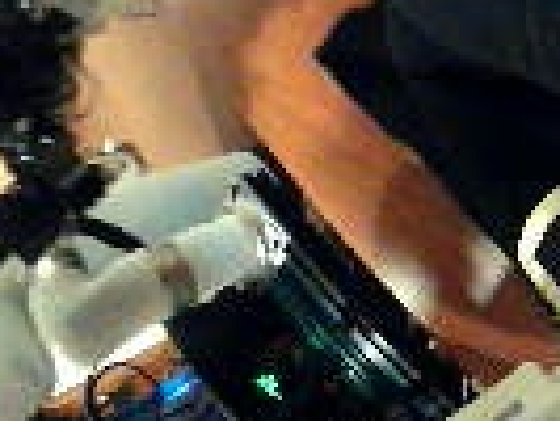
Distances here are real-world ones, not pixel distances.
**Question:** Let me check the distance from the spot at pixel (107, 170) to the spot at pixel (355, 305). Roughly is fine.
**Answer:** Approximately 324 mm.

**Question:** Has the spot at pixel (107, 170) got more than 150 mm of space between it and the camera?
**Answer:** Yes.

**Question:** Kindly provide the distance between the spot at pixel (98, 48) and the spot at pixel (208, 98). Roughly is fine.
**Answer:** Approximately 2743 mm.

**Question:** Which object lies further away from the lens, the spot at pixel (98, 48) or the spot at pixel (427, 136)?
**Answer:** The spot at pixel (98, 48).

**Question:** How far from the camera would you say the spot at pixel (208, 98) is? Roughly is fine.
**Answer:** Approximately 1744 mm.

